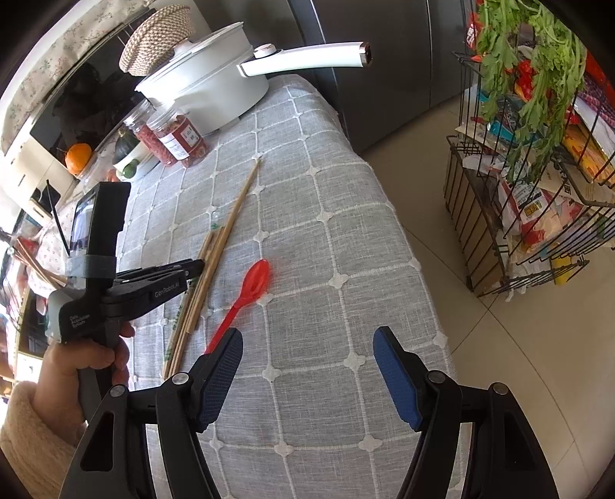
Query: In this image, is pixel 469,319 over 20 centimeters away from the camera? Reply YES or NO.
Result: YES
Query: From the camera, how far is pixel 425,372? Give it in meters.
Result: Around 0.075 meters.
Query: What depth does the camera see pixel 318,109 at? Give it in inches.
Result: The depth is 12.2 inches.
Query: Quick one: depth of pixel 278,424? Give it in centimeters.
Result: 17.0 centimeters.
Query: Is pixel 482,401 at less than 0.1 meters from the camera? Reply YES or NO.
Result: YES
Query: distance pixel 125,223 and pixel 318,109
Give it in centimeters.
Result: Approximately 41.2 centimeters.
